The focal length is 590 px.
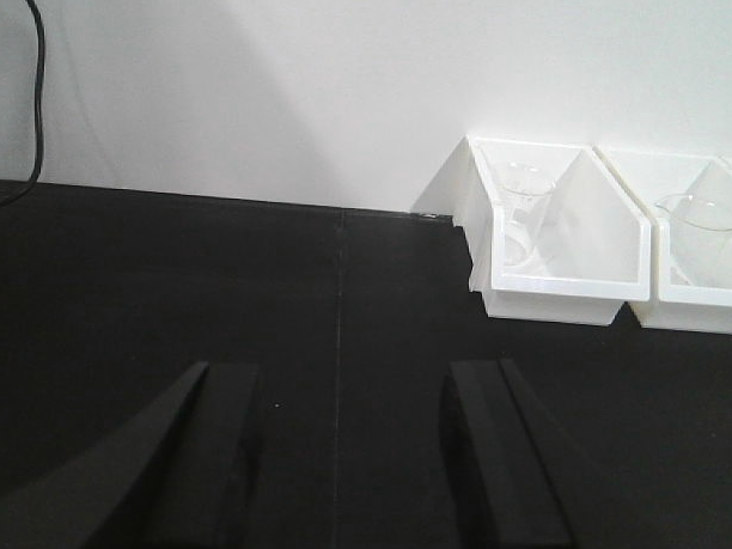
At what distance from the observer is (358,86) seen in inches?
26.58

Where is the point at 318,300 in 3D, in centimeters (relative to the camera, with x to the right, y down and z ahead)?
(-4.9, 2.7, 60.5)

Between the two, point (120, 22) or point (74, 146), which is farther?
point (74, 146)

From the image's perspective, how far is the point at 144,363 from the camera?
0.511m

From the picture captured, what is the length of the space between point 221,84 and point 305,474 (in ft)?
1.468

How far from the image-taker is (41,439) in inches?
17.29

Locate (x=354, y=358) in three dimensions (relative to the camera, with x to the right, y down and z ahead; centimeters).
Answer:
(-1.1, 7.6, 54.3)

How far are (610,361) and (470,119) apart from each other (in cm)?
31.7

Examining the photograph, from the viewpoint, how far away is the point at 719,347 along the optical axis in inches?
23.92

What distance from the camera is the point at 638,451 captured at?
1.607ft

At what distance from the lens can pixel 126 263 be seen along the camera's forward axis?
621 mm

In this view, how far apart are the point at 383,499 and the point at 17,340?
343 mm

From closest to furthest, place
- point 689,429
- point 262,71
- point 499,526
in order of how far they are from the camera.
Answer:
point 499,526
point 689,429
point 262,71

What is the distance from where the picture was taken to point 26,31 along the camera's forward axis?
2.068 feet

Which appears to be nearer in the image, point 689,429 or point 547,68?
point 689,429

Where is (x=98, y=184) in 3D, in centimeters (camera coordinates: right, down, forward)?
(-33.7, -11.3, 73.9)

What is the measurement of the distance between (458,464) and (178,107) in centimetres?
66.8

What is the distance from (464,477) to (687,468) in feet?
1.538

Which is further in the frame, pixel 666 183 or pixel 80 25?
pixel 666 183

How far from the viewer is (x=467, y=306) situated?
618 mm

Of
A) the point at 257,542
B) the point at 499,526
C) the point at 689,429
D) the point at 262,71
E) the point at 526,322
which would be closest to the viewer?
the point at 499,526

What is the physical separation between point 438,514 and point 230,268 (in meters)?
0.336

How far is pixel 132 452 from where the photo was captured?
0.081 m
